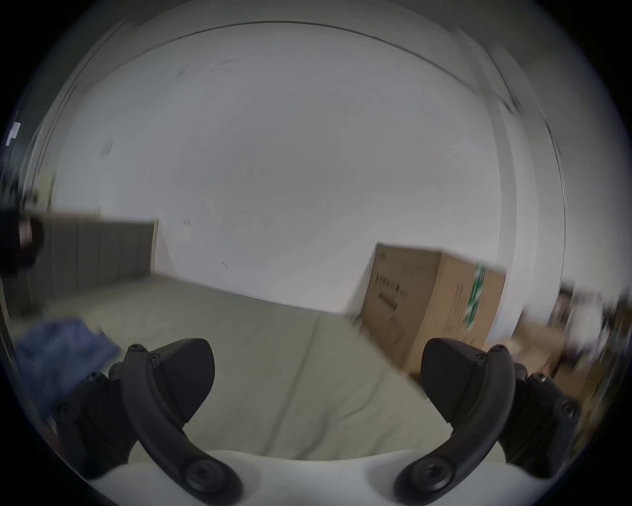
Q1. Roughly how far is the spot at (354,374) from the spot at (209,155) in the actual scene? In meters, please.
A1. Roughly 1.442 meters in a straight line.

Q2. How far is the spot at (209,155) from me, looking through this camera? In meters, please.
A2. It's roughly 1.010 meters from the lens.

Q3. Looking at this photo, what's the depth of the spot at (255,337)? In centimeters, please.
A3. Roughly 67.0 centimeters from the viewpoint.

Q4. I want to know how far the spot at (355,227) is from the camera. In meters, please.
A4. Its depth is about 1.129 meters.

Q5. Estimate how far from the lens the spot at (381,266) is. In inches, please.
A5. The camera is 40.6 inches from the spot at (381,266).

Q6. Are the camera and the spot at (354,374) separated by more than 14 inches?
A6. yep

